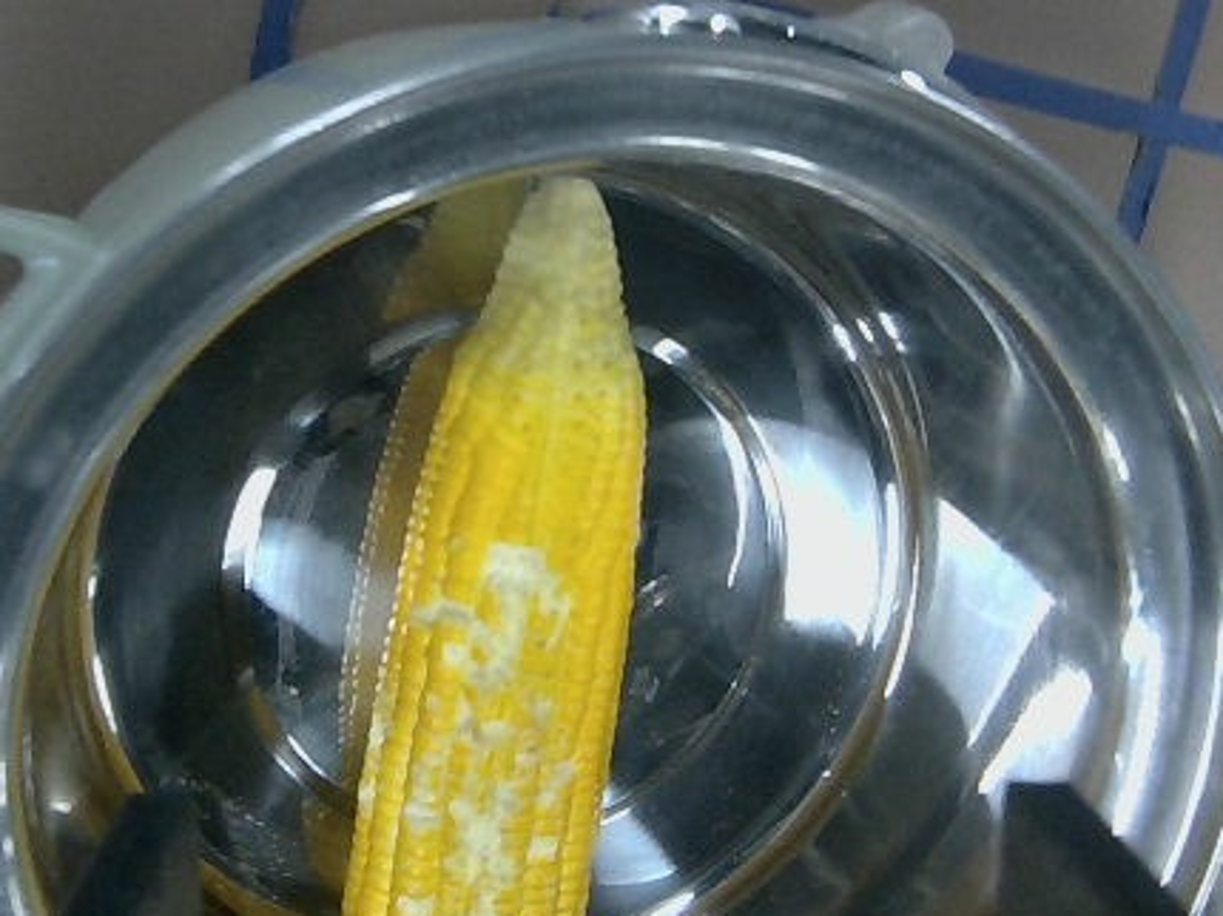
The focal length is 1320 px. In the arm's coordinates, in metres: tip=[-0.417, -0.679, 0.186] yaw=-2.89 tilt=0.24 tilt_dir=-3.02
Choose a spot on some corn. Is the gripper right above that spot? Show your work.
Corn: pixel (493, 718)
Where the gripper would land: (435, 579)
Error right in the picture ≈ 0.010 m
Error up in the picture ≈ -0.027 m
Picture right, in the arm's axes = (cos(yaw), sin(yaw)) = (cos(-2.89), sin(-2.89)) = (-0.969, -0.249)
Picture up, in the arm's axes = (-sin(yaw), cos(yaw)) = (0.249, -0.969)
Move = error right * picture right + error up * picture up = 0.010 * (-0.969, -0.249) + (-0.027) * (0.249, -0.969) = (-0.016, 0.024) m
Goal = tip + move = (-0.417, -0.679) + (-0.016, 0.024) = (-0.433, -0.655) m
Length of the move = sqrt((-0.016)^2 + 0.024^2) = 0.029 m
Lined up (within 0.02 m)? 0.029 >= 0.02, so no
